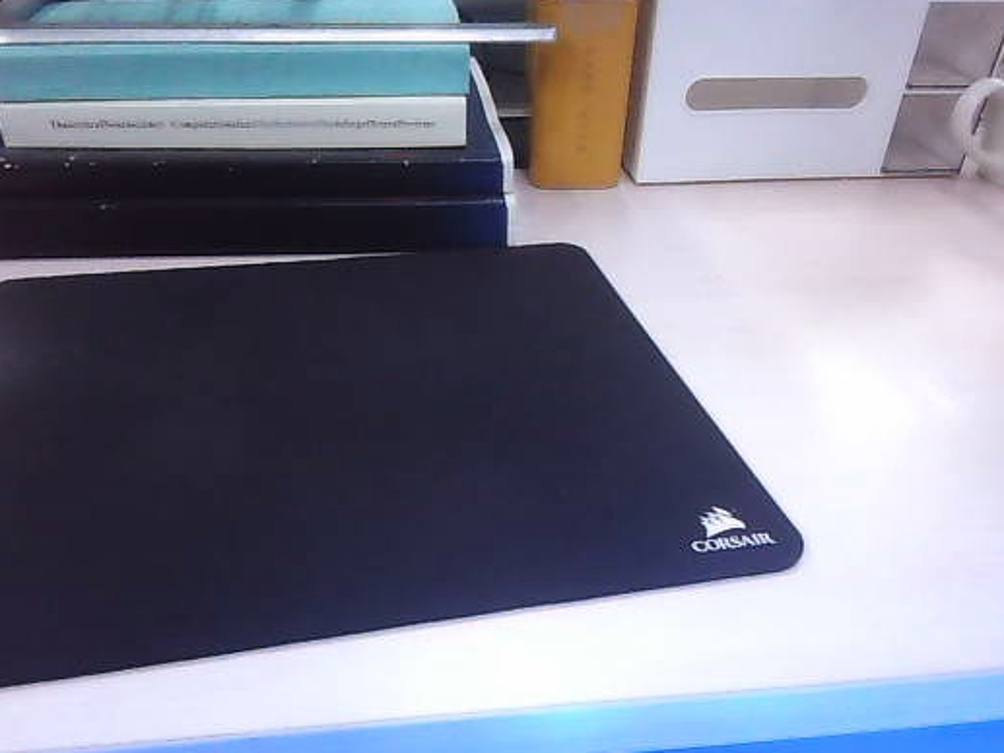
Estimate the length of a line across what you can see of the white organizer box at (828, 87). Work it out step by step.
Real span ≈ 21.6 cm
Edges: (634, 87), (964, 87)
Span in the image = 964 − 634 = 330 px
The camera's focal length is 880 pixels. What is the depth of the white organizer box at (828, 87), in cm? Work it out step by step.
Depth = focal length × real span / span in the image = 880 × 21.6 / 330 = 57.6 cm
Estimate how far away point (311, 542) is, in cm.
29.9
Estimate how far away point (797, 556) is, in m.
0.301
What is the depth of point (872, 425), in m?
0.369
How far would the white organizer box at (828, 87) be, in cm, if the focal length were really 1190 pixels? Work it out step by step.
Depth = focal length × real span / span in the image = 1190 × 21.6 / 330 = 77.9 cm
